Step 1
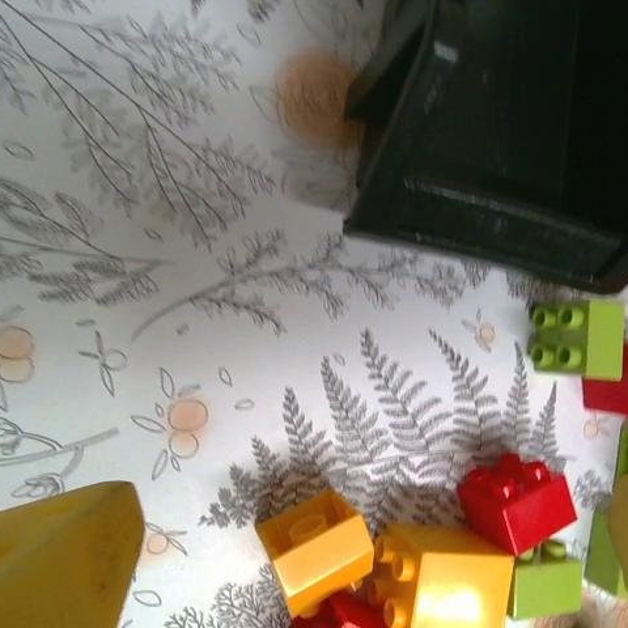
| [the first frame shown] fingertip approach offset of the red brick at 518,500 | 6.9 centimetres |
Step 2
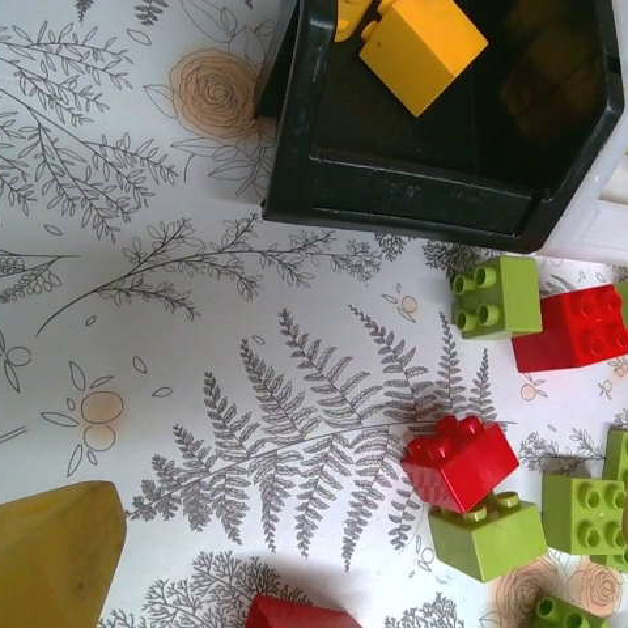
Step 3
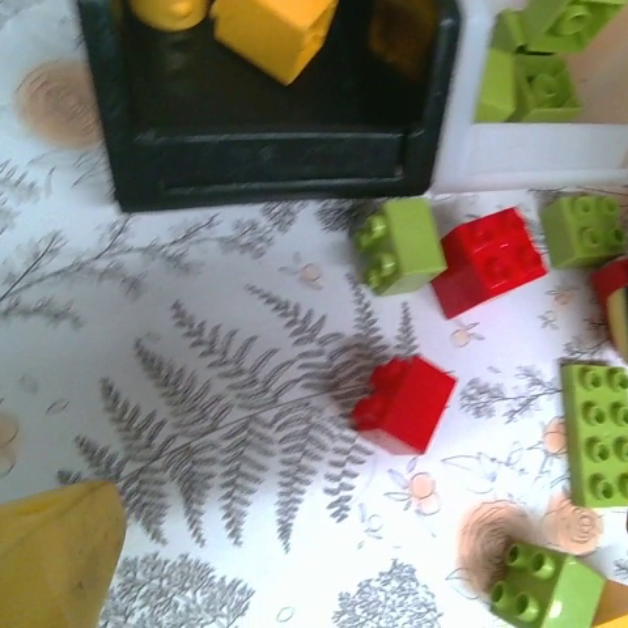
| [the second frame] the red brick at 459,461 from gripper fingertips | 10.0 centimetres |
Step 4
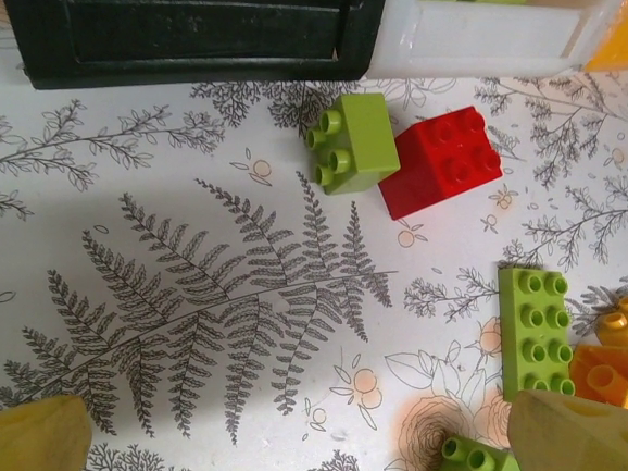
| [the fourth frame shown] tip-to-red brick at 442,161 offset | Right by 5.5 centimetres, up by 3.4 centimetres, forward by 9.1 centimetres |
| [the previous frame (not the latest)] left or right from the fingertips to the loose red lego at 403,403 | Right |
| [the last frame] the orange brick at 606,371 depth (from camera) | 19.8 centimetres |
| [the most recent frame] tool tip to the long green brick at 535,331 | 15.5 centimetres |
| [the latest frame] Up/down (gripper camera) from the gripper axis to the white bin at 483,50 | Up |
